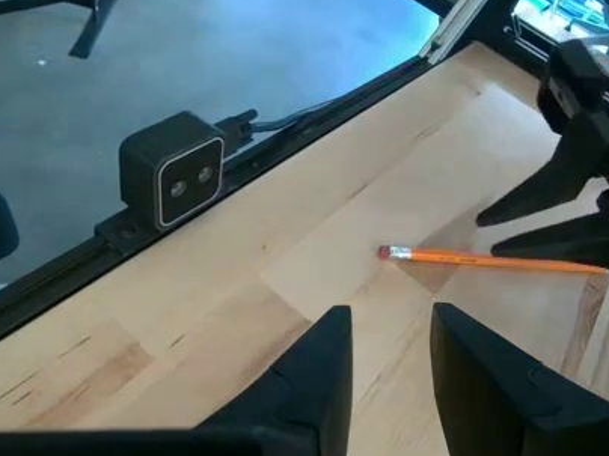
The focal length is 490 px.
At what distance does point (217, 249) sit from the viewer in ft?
0.893

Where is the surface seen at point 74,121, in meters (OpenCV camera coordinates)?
(-0.623, -0.291, 1.394)

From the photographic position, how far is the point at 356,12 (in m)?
2.242

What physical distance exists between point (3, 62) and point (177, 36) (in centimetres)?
54.3

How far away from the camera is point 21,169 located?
1252mm

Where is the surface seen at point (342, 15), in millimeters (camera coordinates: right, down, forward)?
(175, -942, 2196)

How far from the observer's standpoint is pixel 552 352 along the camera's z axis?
0.926 feet

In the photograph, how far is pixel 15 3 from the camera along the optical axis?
166.0 centimetres

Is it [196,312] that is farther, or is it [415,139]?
[415,139]

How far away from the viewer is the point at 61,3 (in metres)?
1.717

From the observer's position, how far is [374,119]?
389mm

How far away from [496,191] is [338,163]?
12.8cm

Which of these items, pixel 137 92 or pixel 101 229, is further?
pixel 137 92

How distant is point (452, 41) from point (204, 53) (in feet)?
4.647

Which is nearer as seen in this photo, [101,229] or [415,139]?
[101,229]

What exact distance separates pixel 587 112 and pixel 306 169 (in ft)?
0.559

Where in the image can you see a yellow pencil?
(499,262)

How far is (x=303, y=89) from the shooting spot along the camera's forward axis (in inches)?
68.83
